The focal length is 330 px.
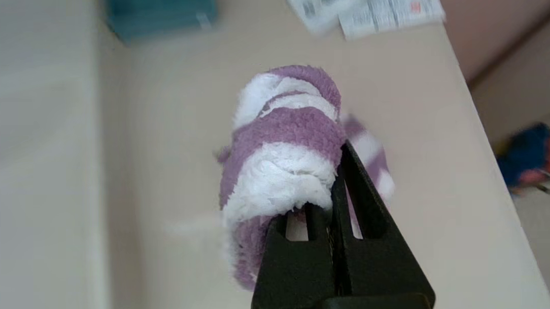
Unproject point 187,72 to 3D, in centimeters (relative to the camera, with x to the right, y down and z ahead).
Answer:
(-10.1, -9.6, 38.7)

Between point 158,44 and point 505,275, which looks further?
point 158,44

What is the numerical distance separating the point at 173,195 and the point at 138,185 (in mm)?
40

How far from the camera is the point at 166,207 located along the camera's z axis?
350 mm

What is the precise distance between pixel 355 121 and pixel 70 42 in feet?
1.000

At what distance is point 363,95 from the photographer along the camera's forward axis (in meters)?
0.359

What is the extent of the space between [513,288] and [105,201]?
0.391 metres

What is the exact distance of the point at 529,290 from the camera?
0.298 meters

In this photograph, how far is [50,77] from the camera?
1.082 ft

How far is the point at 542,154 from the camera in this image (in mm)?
1055

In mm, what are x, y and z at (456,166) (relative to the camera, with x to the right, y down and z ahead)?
(192, 13, 333)

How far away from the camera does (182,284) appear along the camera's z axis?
0.330 metres

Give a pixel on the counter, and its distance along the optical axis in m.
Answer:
[171, 170], 0.359 m

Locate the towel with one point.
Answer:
[282,134]

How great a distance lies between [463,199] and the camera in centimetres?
32.4

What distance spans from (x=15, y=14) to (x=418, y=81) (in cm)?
44.0

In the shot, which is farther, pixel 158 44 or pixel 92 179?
pixel 158 44

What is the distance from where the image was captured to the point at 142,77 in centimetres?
38.8
